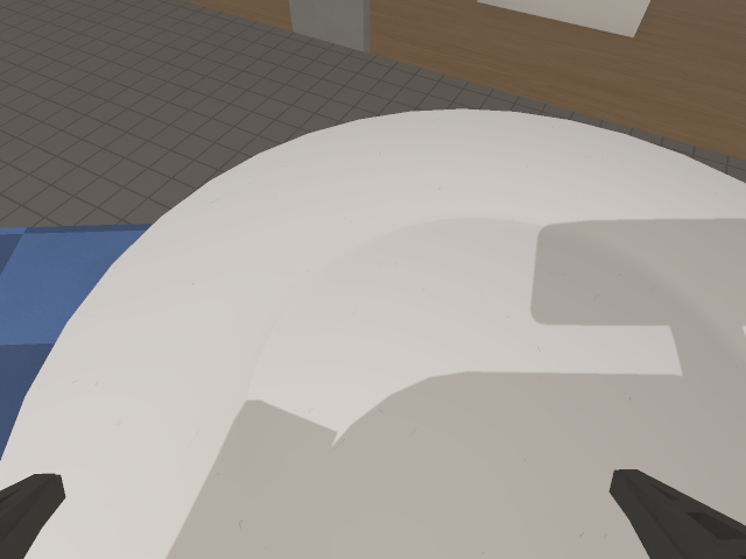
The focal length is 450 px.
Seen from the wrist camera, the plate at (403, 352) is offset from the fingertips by 1.7 centimetres right.
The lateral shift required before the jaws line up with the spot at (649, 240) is 10.8 centimetres right.
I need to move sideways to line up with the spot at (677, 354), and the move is 10.1 centimetres right.
